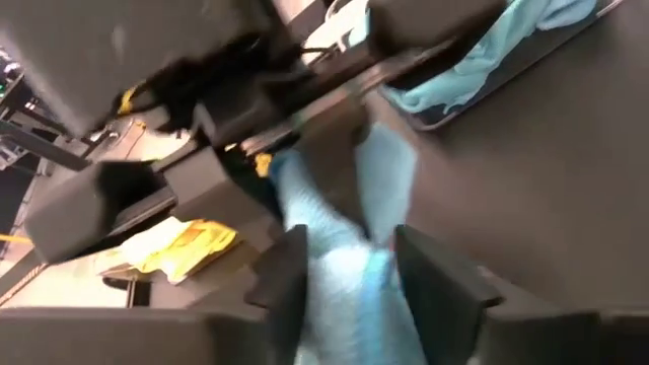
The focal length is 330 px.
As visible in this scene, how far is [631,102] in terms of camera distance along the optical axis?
249 millimetres

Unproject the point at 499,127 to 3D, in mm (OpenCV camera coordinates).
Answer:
(159, -54, 302)

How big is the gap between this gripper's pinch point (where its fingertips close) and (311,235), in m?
0.02

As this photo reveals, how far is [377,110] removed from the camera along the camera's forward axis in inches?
15.79

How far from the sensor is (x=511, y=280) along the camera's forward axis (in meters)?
0.24

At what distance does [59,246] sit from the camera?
0.12 meters

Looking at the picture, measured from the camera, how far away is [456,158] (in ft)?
1.02

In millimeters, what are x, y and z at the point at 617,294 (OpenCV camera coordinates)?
(183, 69, 206)

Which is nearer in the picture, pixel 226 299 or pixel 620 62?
pixel 226 299

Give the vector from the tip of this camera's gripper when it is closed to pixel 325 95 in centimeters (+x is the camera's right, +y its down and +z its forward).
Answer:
(-1.1, -5.3, 1.3)

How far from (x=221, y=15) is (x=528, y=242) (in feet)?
0.84

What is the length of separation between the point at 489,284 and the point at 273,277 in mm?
44

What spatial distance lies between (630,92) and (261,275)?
322mm

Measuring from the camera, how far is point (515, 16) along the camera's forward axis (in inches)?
11.34

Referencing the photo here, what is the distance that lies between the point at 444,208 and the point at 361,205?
198 mm

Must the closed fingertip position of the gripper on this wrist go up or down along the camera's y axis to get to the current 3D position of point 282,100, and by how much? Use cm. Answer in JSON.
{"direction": "up", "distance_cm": 5.1}

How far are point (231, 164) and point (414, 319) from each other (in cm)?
8.1

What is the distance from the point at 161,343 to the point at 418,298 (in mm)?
69

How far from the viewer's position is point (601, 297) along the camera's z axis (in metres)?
0.21

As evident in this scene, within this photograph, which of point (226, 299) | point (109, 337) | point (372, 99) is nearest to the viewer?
point (109, 337)

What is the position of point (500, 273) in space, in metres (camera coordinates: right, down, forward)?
(0.132, 0.067, 0.249)

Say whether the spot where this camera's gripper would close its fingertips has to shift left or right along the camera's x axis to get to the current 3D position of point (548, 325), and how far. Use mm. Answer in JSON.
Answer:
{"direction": "right", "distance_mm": 19}

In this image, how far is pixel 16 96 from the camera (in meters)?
3.00

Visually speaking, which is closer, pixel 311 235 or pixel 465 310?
pixel 465 310

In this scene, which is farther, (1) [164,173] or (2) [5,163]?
(2) [5,163]

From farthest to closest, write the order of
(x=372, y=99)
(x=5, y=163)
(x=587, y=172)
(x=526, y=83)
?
(x=5, y=163)
(x=372, y=99)
(x=526, y=83)
(x=587, y=172)

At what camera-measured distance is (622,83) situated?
0.26 m
